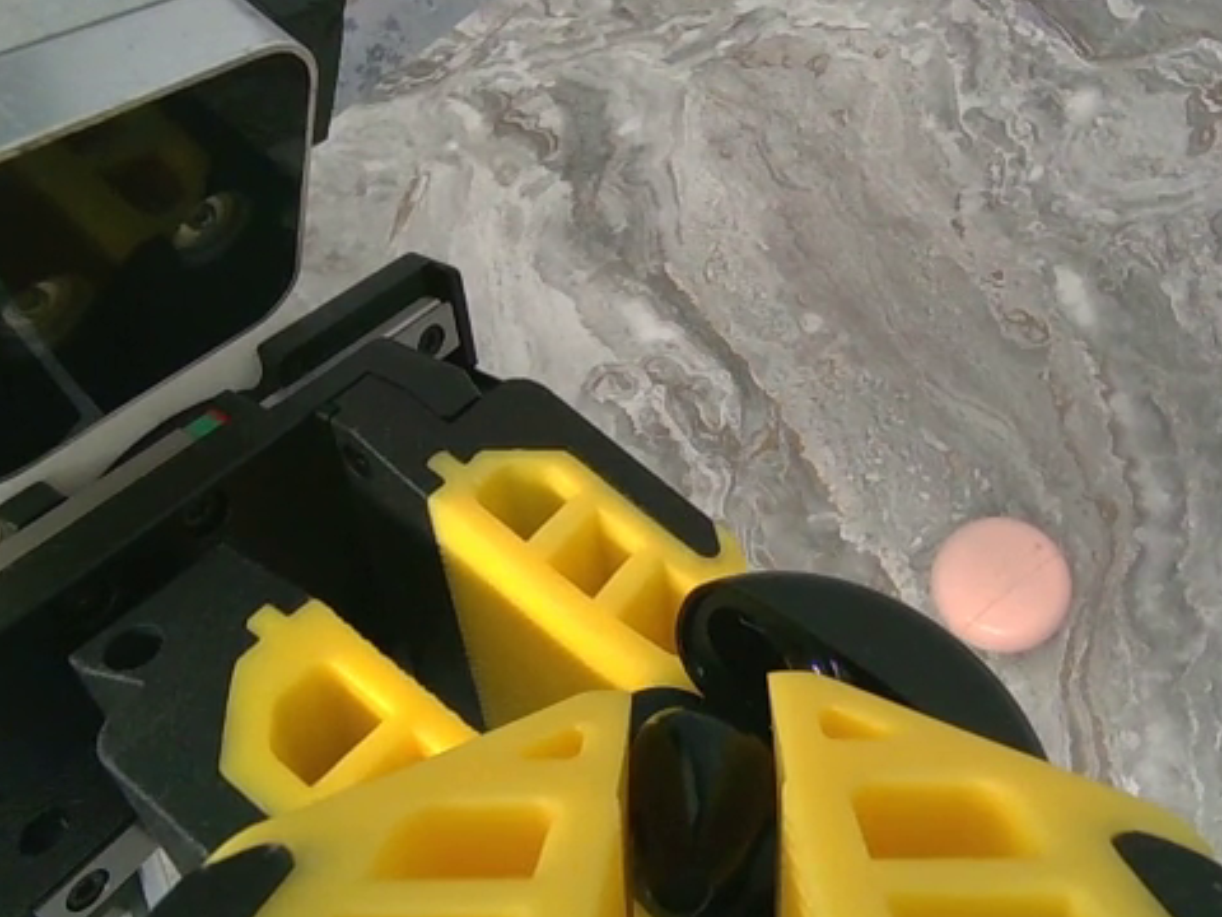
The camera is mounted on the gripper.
For the small pink disc, the width is 5 cm.
